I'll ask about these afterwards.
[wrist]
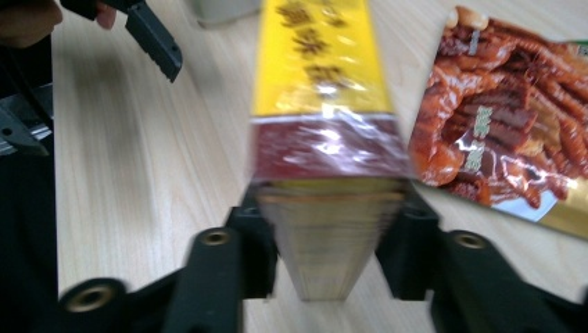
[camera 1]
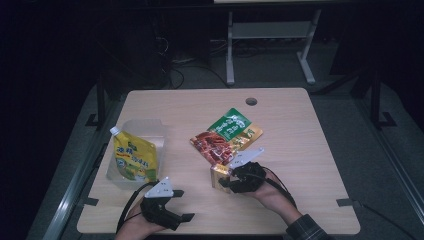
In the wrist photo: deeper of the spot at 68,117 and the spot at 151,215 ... The spot at 68,117.
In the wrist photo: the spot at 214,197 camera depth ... 17.9 cm.
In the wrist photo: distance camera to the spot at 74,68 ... 25.2 cm.
